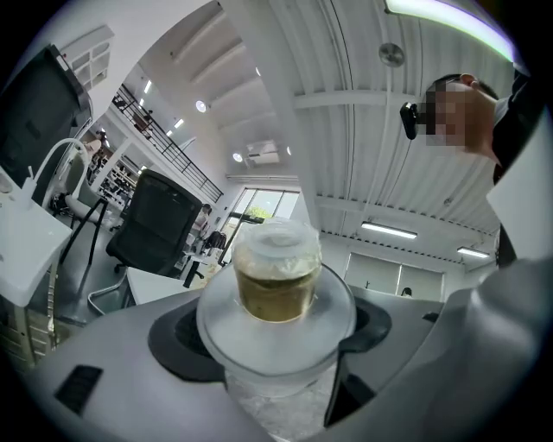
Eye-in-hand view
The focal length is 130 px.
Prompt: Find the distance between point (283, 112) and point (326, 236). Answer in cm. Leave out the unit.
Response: 355

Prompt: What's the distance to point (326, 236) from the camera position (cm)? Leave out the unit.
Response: 394

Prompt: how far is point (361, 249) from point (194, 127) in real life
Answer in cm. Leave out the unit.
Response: 749

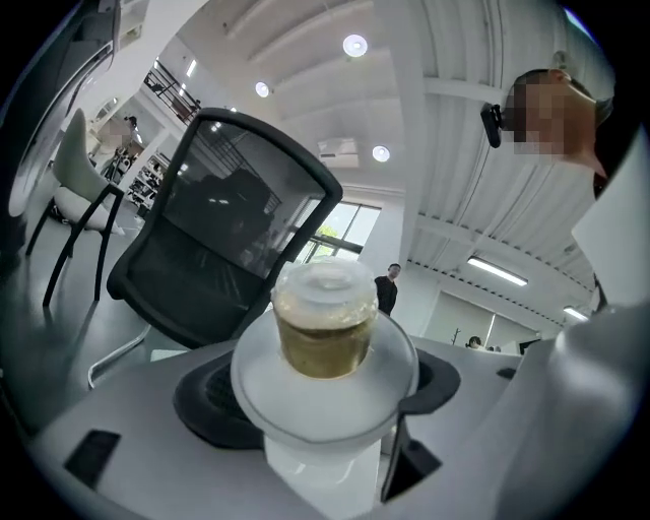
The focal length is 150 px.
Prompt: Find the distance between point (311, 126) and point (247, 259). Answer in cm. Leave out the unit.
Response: 580

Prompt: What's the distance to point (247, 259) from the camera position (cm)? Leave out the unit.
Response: 37

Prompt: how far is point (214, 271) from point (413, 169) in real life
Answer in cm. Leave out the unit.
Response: 193

